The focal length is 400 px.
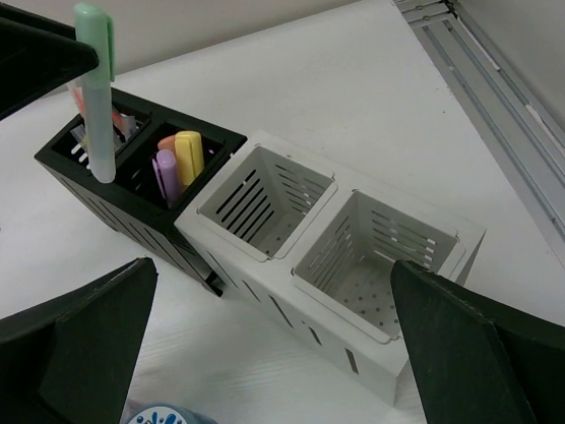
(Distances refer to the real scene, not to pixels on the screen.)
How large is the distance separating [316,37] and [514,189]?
0.354m

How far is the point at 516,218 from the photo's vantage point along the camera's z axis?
381 millimetres

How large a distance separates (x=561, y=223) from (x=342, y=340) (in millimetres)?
284

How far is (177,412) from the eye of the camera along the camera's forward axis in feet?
0.923

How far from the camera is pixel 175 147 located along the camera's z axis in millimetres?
339

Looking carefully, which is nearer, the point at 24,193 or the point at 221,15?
the point at 24,193

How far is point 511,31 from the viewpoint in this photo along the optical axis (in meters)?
0.533

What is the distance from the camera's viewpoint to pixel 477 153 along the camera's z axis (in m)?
0.428

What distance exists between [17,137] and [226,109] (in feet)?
1.149

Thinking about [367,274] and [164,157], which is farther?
[367,274]

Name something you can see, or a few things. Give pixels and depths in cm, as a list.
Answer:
- white organizer [356, 275]: 35.5 cm
- black organizer [130, 210]: 31.4 cm

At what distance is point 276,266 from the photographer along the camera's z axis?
26.0 cm

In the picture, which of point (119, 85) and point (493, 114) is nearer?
point (493, 114)

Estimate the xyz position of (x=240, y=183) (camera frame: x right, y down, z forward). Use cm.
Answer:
(-3.4, -2.3, 32.5)

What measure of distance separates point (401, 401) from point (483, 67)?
42.7 cm

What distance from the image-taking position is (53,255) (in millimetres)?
472

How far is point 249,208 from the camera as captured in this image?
0.351 meters

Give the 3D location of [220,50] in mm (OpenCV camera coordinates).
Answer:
(-99, -256, 630)
